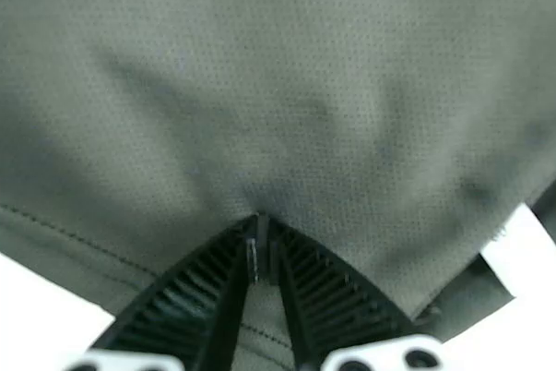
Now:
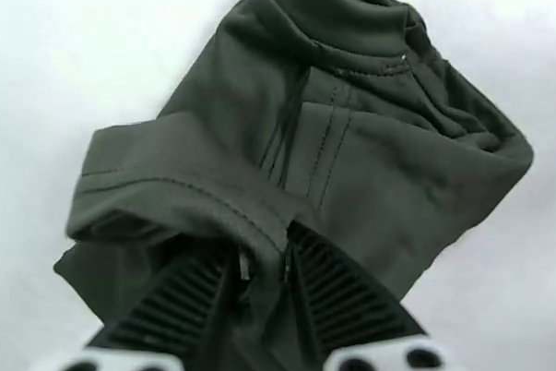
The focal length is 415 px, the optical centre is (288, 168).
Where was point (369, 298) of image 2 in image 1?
on the gripper
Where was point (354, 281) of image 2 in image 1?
on the gripper
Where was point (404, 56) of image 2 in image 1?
out of view
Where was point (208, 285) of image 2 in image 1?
on the gripper
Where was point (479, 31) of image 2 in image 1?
out of view
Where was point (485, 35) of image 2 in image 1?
out of view
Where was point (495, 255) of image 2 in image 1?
out of view
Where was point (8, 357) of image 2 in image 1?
out of view
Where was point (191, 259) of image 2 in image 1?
on the gripper
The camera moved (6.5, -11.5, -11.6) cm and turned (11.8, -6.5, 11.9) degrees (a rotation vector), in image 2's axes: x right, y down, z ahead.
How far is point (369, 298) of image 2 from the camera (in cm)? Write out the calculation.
Same point in image 1: it moves with the camera, so can't triangulate
Depth by eye ≈ 9.3 cm
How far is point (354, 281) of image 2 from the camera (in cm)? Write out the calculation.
Same point in image 1: it moves with the camera, so can't triangulate
Depth by eye ≈ 9.9 cm
